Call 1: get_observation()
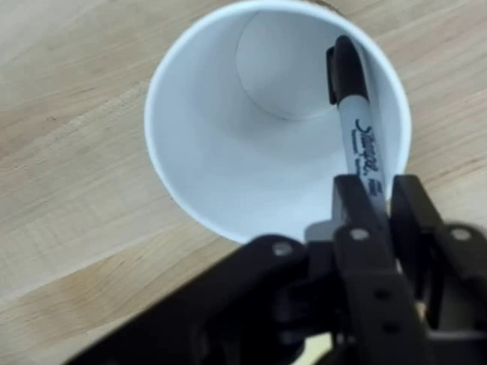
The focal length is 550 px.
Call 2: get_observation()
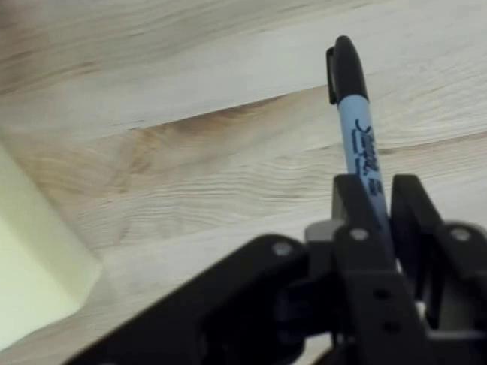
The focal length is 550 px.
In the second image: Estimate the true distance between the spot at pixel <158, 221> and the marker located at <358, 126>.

240 millimeters

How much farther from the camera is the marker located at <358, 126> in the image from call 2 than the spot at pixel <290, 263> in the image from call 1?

71 millimeters

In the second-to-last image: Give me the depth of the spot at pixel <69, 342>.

396 millimeters

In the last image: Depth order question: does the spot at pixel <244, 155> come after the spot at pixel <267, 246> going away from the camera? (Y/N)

Y

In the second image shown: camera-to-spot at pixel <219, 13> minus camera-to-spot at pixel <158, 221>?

-71 millimeters

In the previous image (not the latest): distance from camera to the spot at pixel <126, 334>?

97 millimeters

